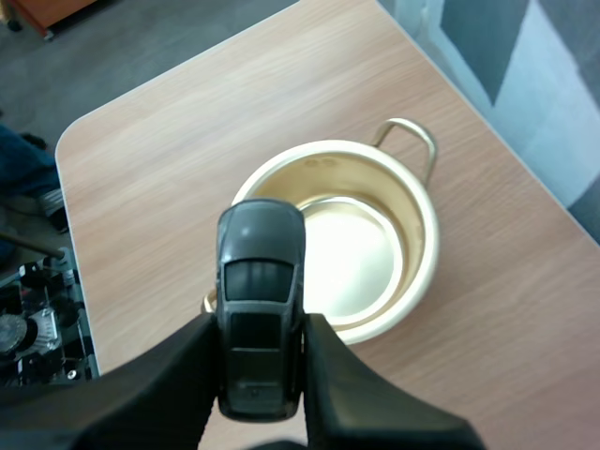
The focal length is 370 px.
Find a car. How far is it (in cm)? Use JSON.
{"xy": [262, 271], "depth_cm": 10.2}
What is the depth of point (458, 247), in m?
0.32
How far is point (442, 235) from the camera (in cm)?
32.9
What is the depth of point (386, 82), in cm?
39.9
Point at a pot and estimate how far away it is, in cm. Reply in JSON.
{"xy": [416, 281], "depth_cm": 25.3}
